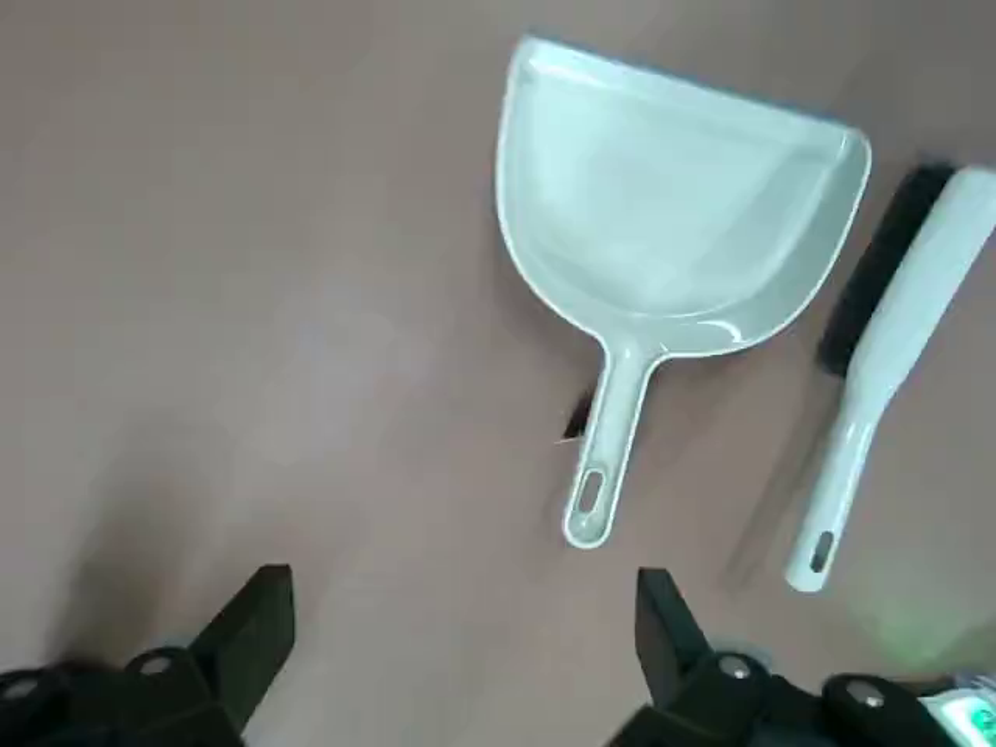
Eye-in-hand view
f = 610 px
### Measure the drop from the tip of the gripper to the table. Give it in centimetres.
28.8

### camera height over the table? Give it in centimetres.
42.3

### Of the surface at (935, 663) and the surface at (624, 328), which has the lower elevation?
surface at (935, 663)

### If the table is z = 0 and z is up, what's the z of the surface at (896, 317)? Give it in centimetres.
5.0

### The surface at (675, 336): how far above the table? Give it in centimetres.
3.0

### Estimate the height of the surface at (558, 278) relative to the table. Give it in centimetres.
1.6

